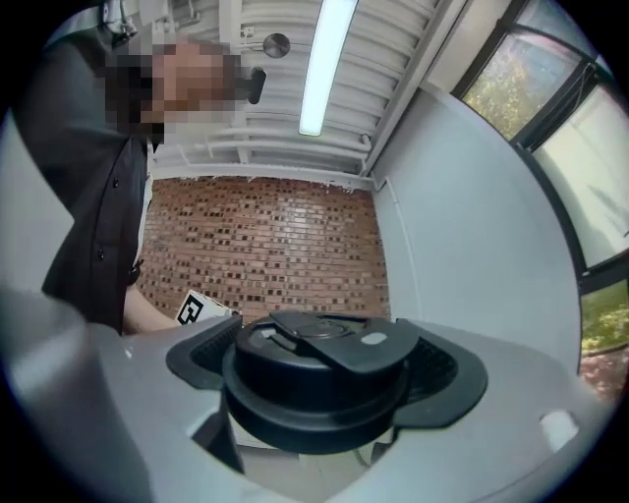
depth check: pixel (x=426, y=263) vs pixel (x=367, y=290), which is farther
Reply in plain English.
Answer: Between pixel (x=426, y=263) and pixel (x=367, y=290), the greater distance from the camera belongs to pixel (x=367, y=290).
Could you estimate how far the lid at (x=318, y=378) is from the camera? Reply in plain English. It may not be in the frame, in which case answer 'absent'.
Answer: The distance between the lens and the lid at (x=318, y=378) is 0.05 m.
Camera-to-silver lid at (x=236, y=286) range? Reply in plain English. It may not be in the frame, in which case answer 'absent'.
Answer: absent
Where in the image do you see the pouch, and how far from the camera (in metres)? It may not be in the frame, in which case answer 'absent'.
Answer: absent
